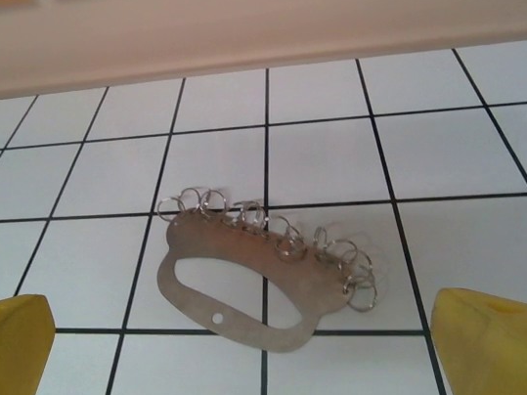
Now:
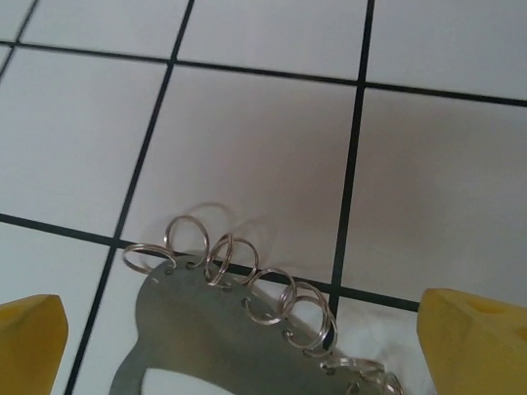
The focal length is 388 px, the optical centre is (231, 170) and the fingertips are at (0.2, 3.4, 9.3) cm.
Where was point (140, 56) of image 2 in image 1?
[152, 134]
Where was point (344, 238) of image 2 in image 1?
[268, 182]
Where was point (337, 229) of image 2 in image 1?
[264, 178]
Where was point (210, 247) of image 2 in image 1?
[202, 199]
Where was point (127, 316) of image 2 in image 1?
[162, 241]
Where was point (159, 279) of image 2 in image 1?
[177, 221]
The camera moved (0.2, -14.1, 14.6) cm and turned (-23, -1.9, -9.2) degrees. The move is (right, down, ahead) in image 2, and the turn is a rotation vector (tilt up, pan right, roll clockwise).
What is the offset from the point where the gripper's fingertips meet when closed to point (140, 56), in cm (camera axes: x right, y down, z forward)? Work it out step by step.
Same point in image 1: (152, 134)
Lens distortion: small
Corrected for the turn = (152, 134) rotated by (23, 1.9, 9.2) degrees = (177, -51)
Shift in y = -51 − 56 = -107 px
Pixels from centre = -51 − 170 = -221 px
Depth = (focal length × move down − pixels from centre × move ahead) / shift = (388 × (-14.1) − (-221) × 14.6) / (-107) = (-5470.8 − (-3226.6)) / (-107) = -2244.2 / (-107) = 21.0 cm
Right of the camera = (x − centre x) × depth / focal length = (140 − 231) × 21.0 / 388 = -4.9 cm
Down from the camera = (y − centre y) × depth / focal length = (56 − 170) × 21.0 / 388 = -6.2 cm
From the fingertips = (right, down, depth) − fingertips = (-4.9, -6.2, 21.0) − (0.2, 3.4, 9.3) = (-5.1, -9.6, 11.7) cm
Between the fingers? no
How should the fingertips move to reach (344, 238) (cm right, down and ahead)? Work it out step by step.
Same point in image 1: (268, 182)
Lens distortion: small
Corrected for the turn = (268, 182) rotated by (23, 1.9, 9.2) degrees = (295, 27)
Shift in y = 27 − 238 = -211 px
Pixels from centre = 27 − 170 = -143 px
Depth = (focal length × move down − pixels from centre × move ahead) / shift = (388 × (-14.1) − (-143) × 14.6) / (-211) = (-5470.8 − (-2087.8)) / (-211) = -3383 / (-211) = 16.0 cm
Right of the camera = (x − centre x) × depth / focal length = (344 − 231) × 16.0 / 388 = 4.7 cm
Down from the camera = (y − centre y) × depth / focal length = (238 − 170) × 16.0 / 388 = 2.8 cm
From the fingertips = (right, down, depth) − fingertips = (4.7, 2.8, 16.0) − (0.2, 3.4, 9.3) = (4.5, -0.6, 6.7) cm
Between the fingers? no
